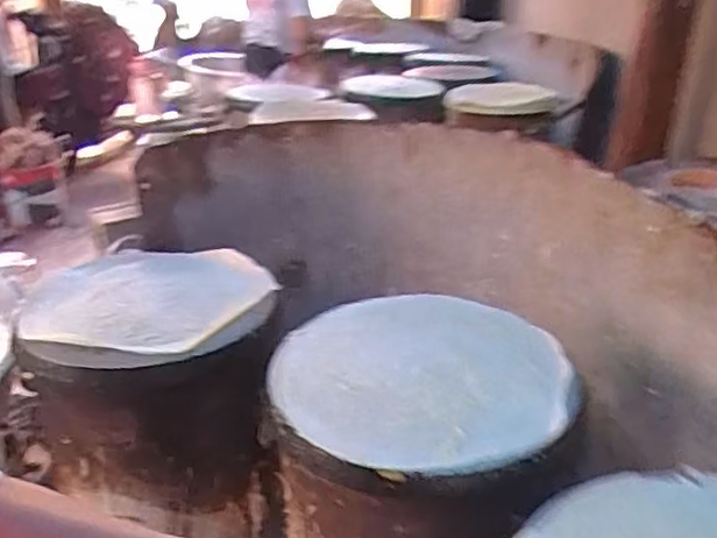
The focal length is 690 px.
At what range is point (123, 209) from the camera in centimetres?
264.5

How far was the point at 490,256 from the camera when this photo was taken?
142.1 cm

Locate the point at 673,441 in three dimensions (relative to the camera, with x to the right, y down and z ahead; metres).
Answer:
(0.468, 0.257, 1.025)

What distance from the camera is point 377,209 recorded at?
4.841 feet

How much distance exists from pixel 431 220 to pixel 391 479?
818 mm

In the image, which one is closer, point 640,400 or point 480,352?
point 480,352

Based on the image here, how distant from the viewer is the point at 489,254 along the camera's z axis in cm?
141.7

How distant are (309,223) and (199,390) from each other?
2.298ft

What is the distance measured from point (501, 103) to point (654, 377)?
1.283 metres

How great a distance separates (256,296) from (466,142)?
0.529 metres

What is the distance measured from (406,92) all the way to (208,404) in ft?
6.052

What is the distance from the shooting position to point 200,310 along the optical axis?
101.4cm

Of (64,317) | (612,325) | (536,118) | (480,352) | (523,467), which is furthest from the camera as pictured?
(536,118)

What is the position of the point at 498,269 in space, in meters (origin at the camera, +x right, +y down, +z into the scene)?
(0.290, 0.001, 1.428)

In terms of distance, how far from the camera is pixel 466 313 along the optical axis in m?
0.962

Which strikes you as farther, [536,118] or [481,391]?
[536,118]

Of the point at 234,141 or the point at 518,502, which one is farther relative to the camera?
the point at 234,141

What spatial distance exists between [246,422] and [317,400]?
15.1 cm

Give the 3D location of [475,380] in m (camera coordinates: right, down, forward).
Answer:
(0.139, 0.132, 0.817)

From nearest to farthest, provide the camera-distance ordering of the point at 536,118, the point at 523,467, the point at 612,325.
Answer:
the point at 523,467 < the point at 612,325 < the point at 536,118

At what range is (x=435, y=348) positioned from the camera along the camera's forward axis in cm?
87.9

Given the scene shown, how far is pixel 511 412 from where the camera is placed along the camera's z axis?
75.7cm

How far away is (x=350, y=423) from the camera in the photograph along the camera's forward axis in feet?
2.489
